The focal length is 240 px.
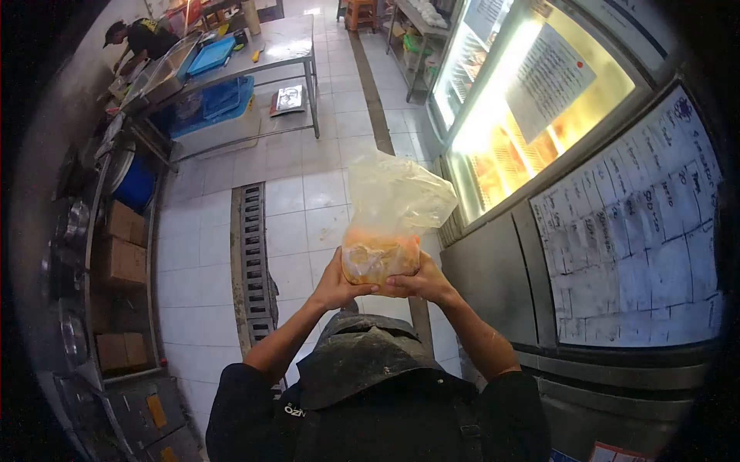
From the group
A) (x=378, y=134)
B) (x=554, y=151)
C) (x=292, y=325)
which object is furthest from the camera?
(x=378, y=134)

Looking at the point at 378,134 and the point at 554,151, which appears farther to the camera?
the point at 378,134

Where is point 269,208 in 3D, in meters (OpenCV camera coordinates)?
(-0.717, -0.196, 1.516)

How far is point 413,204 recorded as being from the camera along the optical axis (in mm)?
376

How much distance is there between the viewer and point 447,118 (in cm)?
143.6

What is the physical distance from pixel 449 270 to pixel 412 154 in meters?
0.93

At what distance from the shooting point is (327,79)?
1913 mm

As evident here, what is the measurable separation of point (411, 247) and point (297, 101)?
184.6cm

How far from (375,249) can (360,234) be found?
0.04 meters

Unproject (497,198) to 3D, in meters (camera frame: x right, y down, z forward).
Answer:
(0.590, -0.183, 1.010)

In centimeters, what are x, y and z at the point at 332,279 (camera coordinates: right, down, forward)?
(-7.2, 7.5, 40.8)

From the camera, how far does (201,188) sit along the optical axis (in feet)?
4.77

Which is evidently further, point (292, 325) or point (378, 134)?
point (378, 134)

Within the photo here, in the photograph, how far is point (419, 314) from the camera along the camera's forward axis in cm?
135.8

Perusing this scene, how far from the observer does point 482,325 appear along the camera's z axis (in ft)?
1.24

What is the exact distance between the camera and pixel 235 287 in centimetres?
137.8

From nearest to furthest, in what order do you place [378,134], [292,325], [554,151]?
[292,325] → [554,151] → [378,134]

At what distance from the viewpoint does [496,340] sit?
14.85 inches

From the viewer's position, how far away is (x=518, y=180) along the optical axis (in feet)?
3.07

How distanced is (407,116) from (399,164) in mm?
1742

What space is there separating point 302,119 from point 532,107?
67.78 inches

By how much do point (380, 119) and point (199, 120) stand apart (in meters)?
1.46
